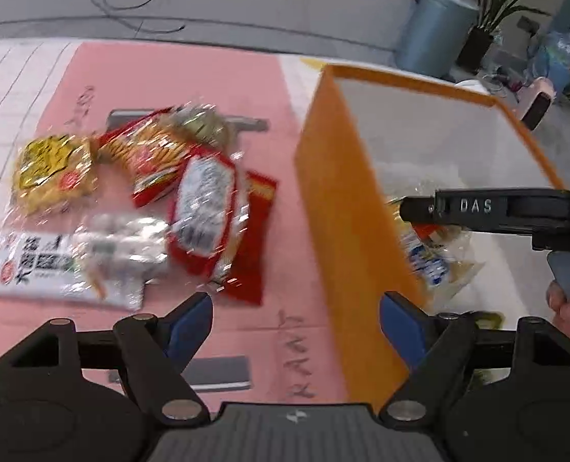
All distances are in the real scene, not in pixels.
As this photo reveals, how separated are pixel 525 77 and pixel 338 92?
7.706 feet

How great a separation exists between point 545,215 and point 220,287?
0.745 feet

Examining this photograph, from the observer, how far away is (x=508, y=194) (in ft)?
0.551

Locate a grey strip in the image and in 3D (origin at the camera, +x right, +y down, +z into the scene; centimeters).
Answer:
(217, 370), at (-4.9, 10.2, 26.2)

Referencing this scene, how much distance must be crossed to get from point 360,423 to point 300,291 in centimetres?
25.8

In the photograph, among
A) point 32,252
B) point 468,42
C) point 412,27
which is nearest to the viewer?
point 32,252

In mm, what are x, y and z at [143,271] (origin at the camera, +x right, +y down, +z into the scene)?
(-109, 32, 280)

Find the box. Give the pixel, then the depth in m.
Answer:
(335, 193), 0.291 m

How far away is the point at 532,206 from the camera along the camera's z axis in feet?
0.527

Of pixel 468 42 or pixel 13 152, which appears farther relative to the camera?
pixel 468 42

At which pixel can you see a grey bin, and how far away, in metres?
(437, 24), 1.279 metres

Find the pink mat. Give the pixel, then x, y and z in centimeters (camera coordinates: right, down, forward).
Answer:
(171, 81), at (-14.7, -19.0, 44.7)

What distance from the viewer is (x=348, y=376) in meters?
0.270

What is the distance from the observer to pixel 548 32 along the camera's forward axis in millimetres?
1729

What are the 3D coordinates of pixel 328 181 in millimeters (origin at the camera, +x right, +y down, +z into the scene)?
(34, -40, 304)

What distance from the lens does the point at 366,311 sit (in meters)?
0.243

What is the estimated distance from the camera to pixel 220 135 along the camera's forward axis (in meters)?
0.349

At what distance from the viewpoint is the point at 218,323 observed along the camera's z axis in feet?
0.929

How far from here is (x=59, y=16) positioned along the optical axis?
1.233 metres

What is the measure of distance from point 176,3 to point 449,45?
1.138m

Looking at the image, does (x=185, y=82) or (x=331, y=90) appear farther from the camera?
(x=185, y=82)
